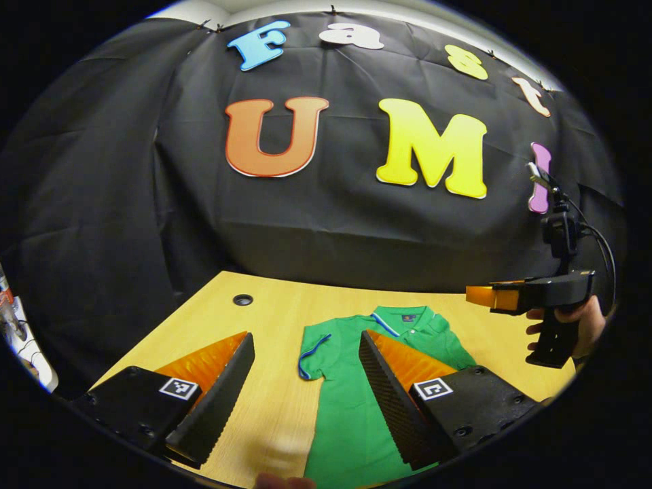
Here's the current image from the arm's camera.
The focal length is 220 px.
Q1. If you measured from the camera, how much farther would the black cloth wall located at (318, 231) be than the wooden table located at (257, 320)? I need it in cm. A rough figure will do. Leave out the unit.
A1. 15

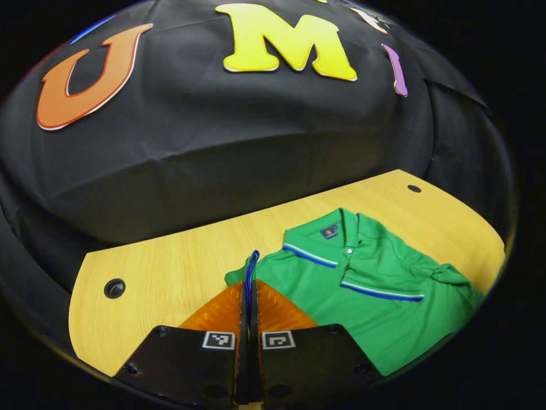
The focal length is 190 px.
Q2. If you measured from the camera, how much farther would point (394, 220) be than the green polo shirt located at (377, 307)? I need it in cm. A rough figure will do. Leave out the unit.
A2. 16

